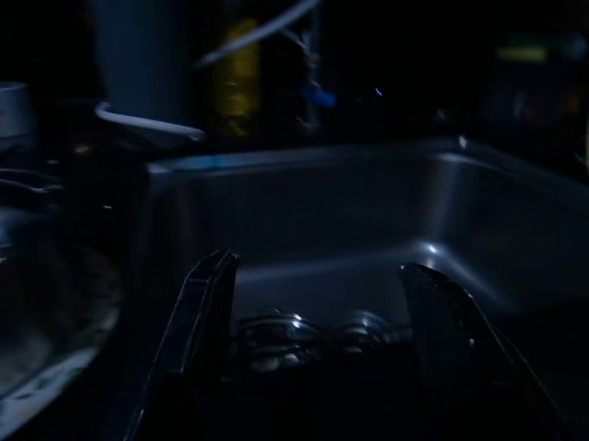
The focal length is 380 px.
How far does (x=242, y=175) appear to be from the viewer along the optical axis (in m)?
0.508

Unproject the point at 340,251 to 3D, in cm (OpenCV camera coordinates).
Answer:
(7.2, 5.5, 61.5)

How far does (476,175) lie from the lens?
56.5 centimetres

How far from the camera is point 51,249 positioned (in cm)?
17.4

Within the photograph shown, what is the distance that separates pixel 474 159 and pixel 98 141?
55.2cm

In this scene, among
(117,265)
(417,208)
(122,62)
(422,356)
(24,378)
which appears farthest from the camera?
(417,208)

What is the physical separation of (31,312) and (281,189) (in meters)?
0.396

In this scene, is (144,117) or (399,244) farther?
(399,244)

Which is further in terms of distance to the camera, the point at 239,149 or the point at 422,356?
the point at 239,149

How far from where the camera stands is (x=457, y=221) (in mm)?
601

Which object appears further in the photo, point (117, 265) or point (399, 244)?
point (399, 244)

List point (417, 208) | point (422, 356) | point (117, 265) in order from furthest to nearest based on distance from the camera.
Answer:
point (417, 208), point (117, 265), point (422, 356)

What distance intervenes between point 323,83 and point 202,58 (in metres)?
0.173

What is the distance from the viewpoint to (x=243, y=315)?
0.525 m

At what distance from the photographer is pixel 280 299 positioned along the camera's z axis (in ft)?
1.824

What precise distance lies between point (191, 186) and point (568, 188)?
0.470m

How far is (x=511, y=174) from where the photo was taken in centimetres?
51.9

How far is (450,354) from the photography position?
0.080 meters

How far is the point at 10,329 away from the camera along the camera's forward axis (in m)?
0.152

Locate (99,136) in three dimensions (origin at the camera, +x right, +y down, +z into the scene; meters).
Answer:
(-0.283, -0.118, 0.531)

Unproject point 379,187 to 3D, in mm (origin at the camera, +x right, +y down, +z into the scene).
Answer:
(129, -47, 580)

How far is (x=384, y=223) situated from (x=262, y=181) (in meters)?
0.221

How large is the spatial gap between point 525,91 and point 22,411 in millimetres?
764
